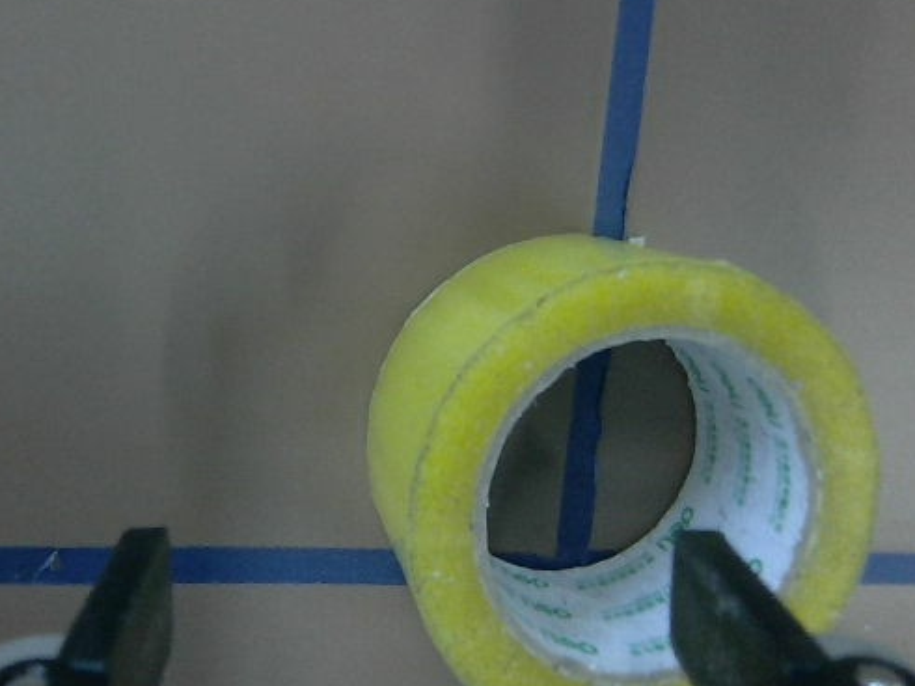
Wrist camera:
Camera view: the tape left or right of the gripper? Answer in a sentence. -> For the tape, it's right.
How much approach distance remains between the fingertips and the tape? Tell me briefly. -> 49 millimeters from the fingertips.
